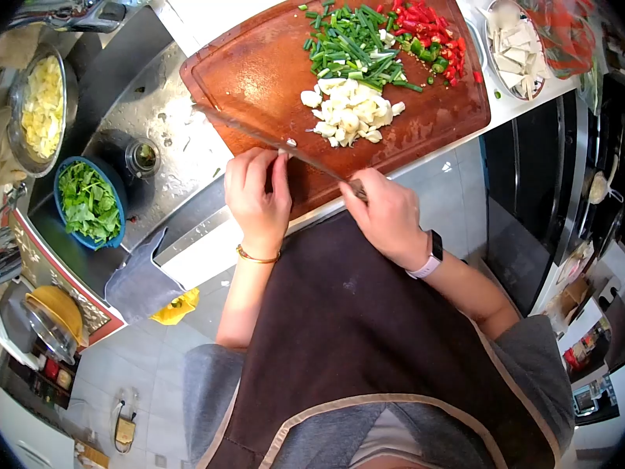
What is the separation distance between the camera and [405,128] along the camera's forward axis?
0.969ft

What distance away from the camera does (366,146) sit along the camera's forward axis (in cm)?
30.7

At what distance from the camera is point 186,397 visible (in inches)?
8.63

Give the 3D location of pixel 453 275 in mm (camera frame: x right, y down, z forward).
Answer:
(185, 54, 275)

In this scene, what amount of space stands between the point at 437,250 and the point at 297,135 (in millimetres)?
228

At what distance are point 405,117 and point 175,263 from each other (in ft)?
1.605

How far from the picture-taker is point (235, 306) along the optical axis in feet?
1.053

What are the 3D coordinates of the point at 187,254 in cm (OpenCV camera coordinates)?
(-25.6, 4.1, 44.8)

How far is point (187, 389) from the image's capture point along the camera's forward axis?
0.747 ft

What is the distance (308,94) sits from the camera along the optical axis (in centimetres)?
25.5

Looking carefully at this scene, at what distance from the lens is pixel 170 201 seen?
0.549 meters

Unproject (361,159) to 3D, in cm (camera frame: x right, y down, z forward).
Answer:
(6.7, -10.4, 31.6)

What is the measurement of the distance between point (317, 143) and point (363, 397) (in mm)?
286

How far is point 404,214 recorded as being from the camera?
0.822 feet

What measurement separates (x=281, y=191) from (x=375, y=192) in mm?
106

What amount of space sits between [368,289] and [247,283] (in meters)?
0.158

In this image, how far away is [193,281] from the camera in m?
0.456

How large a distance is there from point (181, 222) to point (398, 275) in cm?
52.9
